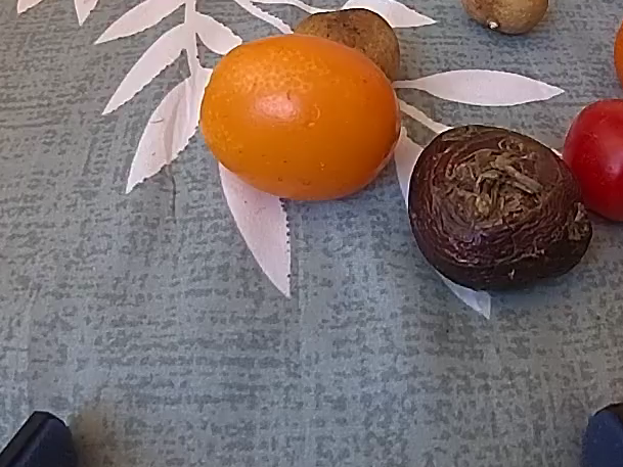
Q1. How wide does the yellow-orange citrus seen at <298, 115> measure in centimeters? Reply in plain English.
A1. The yellow-orange citrus seen at <298, 115> is roughly 4.2 centimeters across.

